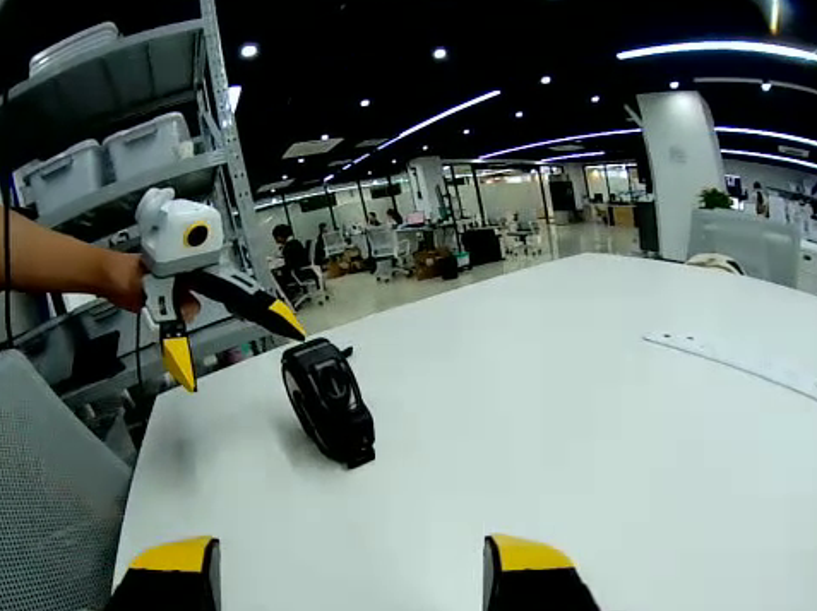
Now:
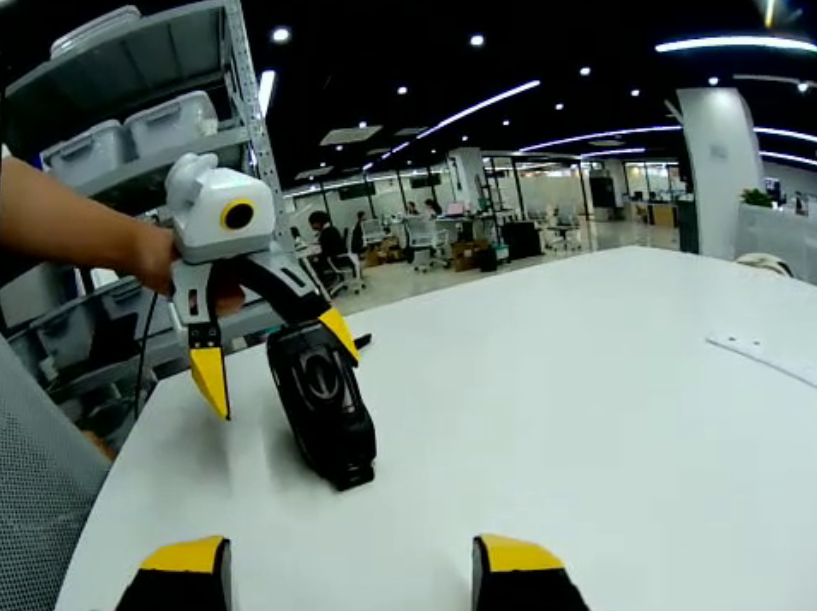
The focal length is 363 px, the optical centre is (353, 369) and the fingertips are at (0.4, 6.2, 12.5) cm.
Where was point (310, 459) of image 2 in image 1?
[326, 447]
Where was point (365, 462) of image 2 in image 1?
[368, 445]
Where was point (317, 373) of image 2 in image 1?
[331, 380]
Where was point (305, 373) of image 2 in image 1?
[321, 380]
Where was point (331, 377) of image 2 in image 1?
[341, 382]
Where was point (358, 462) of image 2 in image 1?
[363, 445]
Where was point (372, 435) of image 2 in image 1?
[371, 424]
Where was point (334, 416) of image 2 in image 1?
[343, 412]
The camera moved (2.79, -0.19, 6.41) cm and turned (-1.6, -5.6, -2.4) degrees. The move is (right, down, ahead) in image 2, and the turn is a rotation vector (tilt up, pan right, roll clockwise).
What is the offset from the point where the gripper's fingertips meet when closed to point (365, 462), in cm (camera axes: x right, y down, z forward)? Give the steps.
Same point in image 1: (368, 445)
Lens distortion: small
Corrected for the turn = (368, 445) rotated by (1.6, 5.6, 2.4) degrees = (401, 436)
Shift in x = 401 - 365 = 36 px
Pixels from centre = 401 - 353 = 48 px
Depth = (focal length · move right - pixels from centre · move ahead) / shift = (363 · 2.79 - 48 · 6.41) / 36 = (1012.77 - 307.68) / 36 = 705.09 / 36 = 19.6 cm
Right of the camera = (x - centre x) · depth / focal length = (365 - 353) · 19.6 / 363 = 0.6 cm
Down from the camera = (y - centre y) · depth / focal length = (462 - 369) · 19.6 / 363 = 5.0 cm
Offset = (right, down, depth) - fingertips = (0.6, 5.0, 19.6) - (0.4, 6.2, 12.5) = (0.2, -1.2, 7.1) cm
Would closing now pinch that exact spot? no
